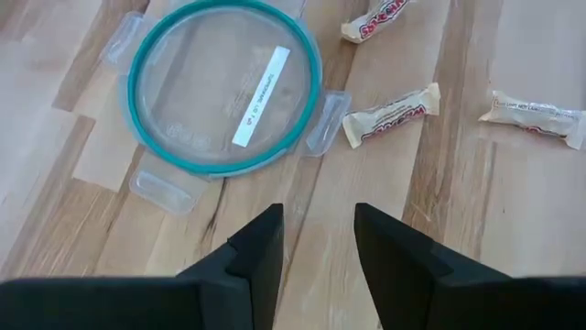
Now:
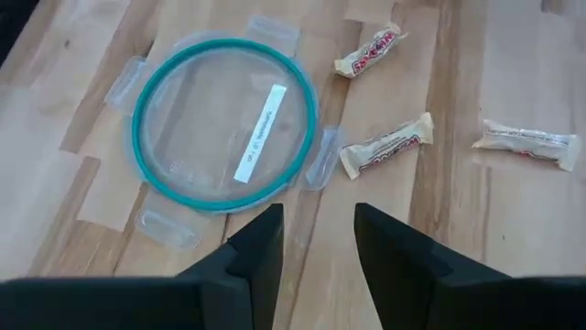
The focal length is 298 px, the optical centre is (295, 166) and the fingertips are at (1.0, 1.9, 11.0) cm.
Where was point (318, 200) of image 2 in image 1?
[318, 167]
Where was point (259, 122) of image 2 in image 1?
[260, 85]
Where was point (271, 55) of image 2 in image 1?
[275, 15]
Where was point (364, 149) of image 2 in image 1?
[368, 117]
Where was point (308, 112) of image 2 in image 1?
[311, 77]
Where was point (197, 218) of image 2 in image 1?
[193, 181]
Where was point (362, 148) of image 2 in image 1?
[365, 116]
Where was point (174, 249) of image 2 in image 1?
[169, 212]
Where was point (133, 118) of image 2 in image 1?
[129, 76]
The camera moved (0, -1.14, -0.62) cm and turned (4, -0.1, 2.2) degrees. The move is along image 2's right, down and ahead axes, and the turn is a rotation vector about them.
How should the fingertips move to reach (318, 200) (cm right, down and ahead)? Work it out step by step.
Match in image 1: (318, 167)
Lens distortion: small
Corrected for the turn = (318, 167) rotated by (-4, 0.1, -2.2) degrees = (319, 187)
Disparity in y = 187 - 200 = -13 px
Pixels from centre = 187 - 166 = 21 px
Depth = (focal length · move down - pixels from centre · move ahead) / disparity = (298 · (-1.14) - 21 · (-0.62)) / (-13) = (-339.72 - (-13.02)) / (-13) = -326.7 / (-13) = 25.1 cm
Right of the camera = (x - centre x) · depth / focal length = (318 - 295) · 25.1 / 298 = 1.9 cm
Down from the camera = (y - centre y) · depth / focal length = (200 - 166) · 25.1 / 298 = 2.9 cm
Offset = (right, down, depth) - fingertips = (1.9, 2.9, 25.1) - (1.0, 1.9, 11.0) = (0.9, 1.0, 14.1) cm
Would the fingertips close on that exact spot? no
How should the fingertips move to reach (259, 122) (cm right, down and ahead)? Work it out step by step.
Match in image 1: (260, 85)
Lens distortion: small
Corrected for the turn = (260, 85) rotated by (-4, 0.1, -2.2) degrees = (258, 108)
Disparity in y = 108 - 122 = -14 px
Pixels from centre = 108 - 166 = -58 px
Depth = (focal length · move down - pixels from centre · move ahead) / disparity = (298 · (-1.14) - (-58) · (-0.62)) / (-14) = (-339.72 - 35.96) / (-14) = -375.68 / (-14) = 26.8 cm
Right of the camera = (x - centre x) · depth / focal length = (259 - 295) · 26.8 / 298 = -3.2 cm
Down from the camera = (y - centre y) · depth / focal length = (122 - 166) · 26.8 / 298 = -4.0 cm
Offset = (right, down, depth) - fingertips = (-3.2, -4.0, 26.8) - (1.0, 1.9, 11.0) = (-4.2, -5.9, 15.8) cm
Would the fingertips close on that exact spot? no
